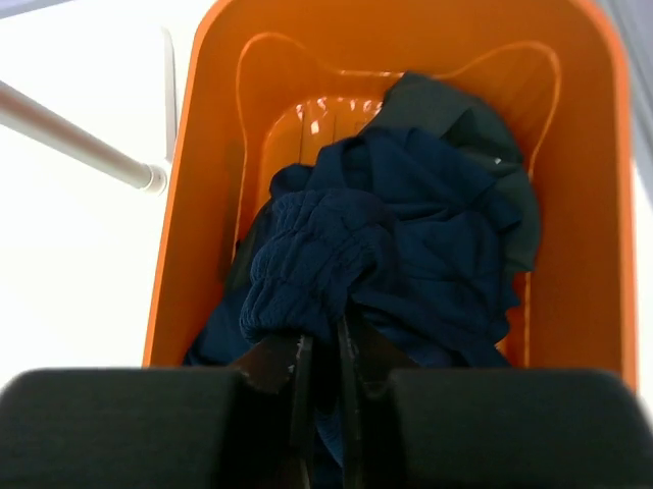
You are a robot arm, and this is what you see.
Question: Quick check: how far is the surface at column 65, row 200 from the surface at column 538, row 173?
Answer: approx. 0.472 metres

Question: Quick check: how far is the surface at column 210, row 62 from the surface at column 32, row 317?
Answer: approx. 0.336 metres

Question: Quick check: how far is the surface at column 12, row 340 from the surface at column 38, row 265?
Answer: approx. 0.081 metres

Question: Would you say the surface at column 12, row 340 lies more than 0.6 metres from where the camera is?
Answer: no

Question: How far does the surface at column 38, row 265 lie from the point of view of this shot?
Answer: approx. 0.422 metres

